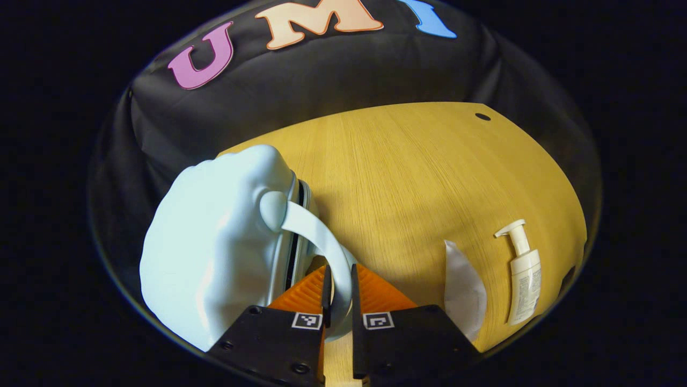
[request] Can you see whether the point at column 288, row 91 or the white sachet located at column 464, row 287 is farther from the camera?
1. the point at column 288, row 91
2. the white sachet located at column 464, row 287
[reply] 1
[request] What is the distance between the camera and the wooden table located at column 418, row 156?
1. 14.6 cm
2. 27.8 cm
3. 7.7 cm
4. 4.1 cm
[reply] 2
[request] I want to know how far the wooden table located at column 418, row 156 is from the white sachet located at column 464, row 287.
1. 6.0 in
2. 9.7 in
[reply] 2
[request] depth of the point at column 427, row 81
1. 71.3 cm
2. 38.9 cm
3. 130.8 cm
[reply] 2
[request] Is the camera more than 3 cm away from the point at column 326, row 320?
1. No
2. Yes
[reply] 2
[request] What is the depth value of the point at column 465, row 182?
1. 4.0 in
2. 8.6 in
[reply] 2
